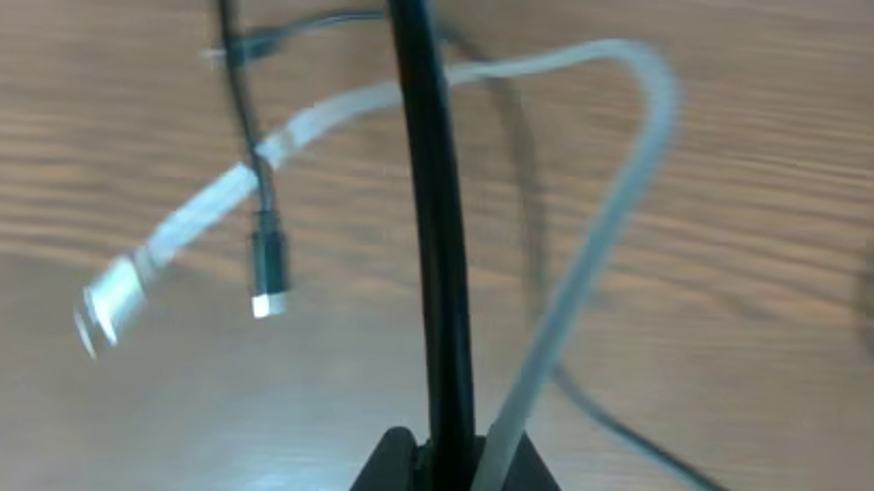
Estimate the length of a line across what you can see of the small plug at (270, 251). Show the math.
Physical size: about 5.4 cm
Edge pixels: (270, 212), (270, 315)
Size in the image = 315 - 212 = 103 px
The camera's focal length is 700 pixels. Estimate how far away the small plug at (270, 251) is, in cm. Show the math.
Depth = focal length * physical size / size in the image = 700 * 5.4 / 103 = 36.7 cm
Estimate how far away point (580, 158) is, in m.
0.39
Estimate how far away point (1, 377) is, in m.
0.34
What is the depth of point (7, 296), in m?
0.35
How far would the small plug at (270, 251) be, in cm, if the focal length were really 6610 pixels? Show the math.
Depth = focal length * physical size / size in the image = 6610 * 5.4 / 103 = 346.5 cm
